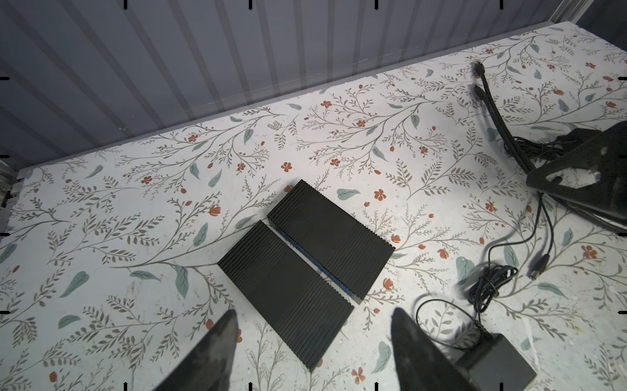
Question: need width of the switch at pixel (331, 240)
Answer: 66 millimetres

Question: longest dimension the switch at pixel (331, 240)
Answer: 137 millimetres

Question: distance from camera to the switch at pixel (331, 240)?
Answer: 251 millimetres

